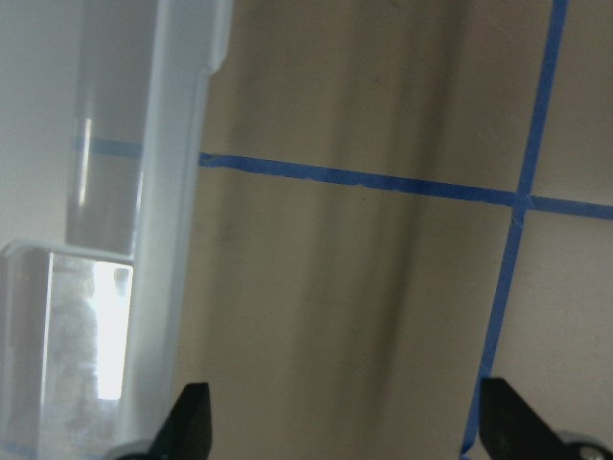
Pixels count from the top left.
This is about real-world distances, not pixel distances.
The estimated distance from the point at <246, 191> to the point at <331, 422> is 18.7 cm.
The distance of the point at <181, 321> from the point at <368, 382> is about 14.6 cm.
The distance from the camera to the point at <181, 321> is 32.0 cm.
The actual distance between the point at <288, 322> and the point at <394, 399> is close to 10.1 cm.
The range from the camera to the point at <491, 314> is 32.7 cm.
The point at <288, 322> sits 32.4 cm from the camera.
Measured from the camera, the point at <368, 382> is 33.5 cm away.
